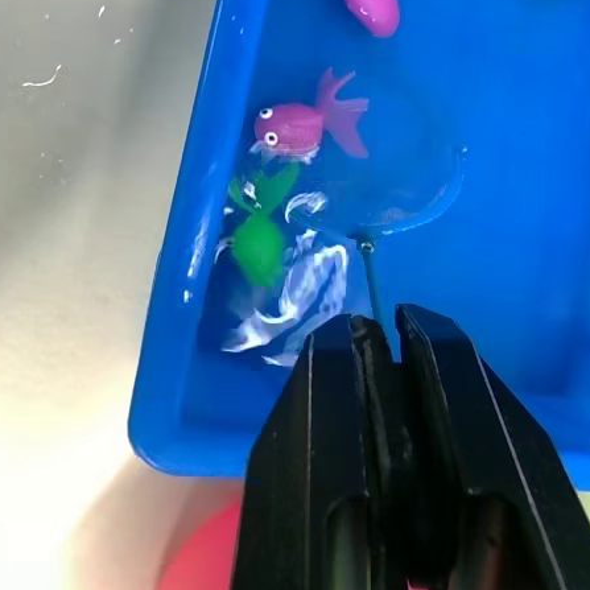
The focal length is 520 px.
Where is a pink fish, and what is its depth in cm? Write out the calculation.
Position in the image: (288, 128)
Opposite edges: (258, 116), (360, 116)
Size in the image = 360 - 258 = 102 px
True size ~ 3.7 cm
Depth = focal length * true size / size in the image = 520 * 3.7 / 102 = 18.9 cm
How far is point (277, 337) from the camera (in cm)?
18.5
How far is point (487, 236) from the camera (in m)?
0.21
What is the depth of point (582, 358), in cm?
23.2
